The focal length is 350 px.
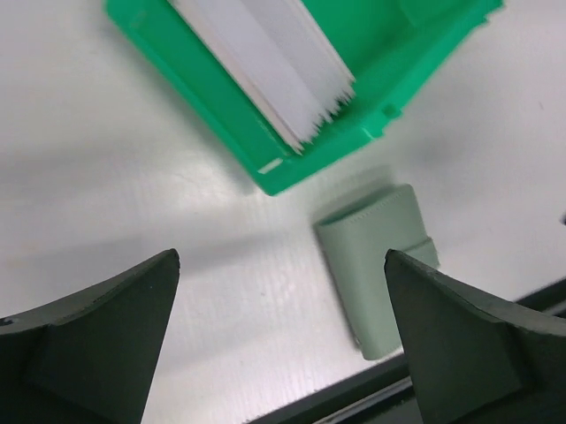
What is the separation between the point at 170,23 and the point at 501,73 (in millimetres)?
265

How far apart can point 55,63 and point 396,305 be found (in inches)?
7.77

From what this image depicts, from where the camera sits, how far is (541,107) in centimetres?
30.0

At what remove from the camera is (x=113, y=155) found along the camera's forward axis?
187 mm

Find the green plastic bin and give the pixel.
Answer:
(222, 132)

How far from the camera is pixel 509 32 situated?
0.274 metres

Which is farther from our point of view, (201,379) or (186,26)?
(201,379)

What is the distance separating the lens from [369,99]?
166 millimetres

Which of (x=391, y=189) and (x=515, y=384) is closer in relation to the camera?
(x=515, y=384)

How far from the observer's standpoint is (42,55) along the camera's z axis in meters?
0.171

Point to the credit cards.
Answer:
[266, 62]

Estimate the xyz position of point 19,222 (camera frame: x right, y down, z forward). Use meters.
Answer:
(-0.131, 0.000, 0.175)

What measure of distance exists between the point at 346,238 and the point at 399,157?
0.077 metres

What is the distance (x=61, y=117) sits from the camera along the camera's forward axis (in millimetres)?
177

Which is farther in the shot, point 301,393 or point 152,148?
point 301,393

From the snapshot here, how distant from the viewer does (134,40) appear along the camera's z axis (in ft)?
0.498

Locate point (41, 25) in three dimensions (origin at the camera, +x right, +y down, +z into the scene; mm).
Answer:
(-116, -96, 170)

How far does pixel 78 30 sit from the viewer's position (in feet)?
0.574

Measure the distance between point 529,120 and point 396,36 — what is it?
0.524 feet
